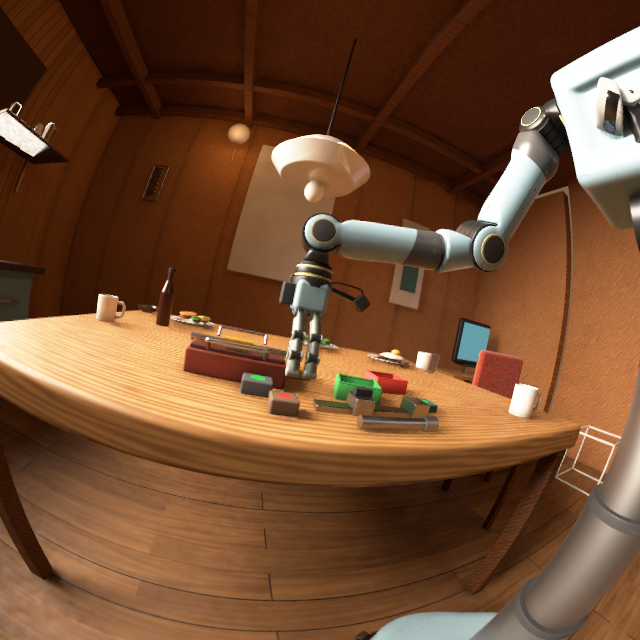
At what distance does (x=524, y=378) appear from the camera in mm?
2705

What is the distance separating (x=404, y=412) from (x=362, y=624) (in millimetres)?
804

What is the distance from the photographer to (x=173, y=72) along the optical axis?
75.60 inches

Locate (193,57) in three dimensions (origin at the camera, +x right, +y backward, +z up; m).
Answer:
(-1.363, -1.729, 2.829)

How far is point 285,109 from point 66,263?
11.731 ft

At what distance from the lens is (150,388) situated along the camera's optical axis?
37.6cm

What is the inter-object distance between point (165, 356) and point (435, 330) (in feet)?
12.37

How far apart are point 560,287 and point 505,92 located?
7.423 feet

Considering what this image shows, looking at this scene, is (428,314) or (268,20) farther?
(428,314)

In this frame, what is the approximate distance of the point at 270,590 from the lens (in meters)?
0.59

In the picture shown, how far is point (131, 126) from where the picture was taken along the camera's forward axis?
8.458 feet

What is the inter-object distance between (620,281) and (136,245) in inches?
221.17

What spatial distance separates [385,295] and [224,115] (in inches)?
128.40

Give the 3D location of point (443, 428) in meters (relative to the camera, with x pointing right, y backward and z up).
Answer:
(0.248, -0.479, -0.217)

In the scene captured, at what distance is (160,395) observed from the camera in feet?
1.20

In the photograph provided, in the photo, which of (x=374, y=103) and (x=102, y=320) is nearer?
(x=102, y=320)

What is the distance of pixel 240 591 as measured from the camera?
0.56 meters

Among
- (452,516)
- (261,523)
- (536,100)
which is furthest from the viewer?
(536,100)

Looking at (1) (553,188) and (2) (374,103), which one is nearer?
(2) (374,103)

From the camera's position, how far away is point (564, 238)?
230.0cm

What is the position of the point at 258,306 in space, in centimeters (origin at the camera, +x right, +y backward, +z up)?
(-73.1, -318.7, 16.0)

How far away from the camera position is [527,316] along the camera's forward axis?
9.303ft

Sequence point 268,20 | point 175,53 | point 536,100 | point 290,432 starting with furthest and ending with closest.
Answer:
point 175,53 → point 536,100 → point 268,20 → point 290,432
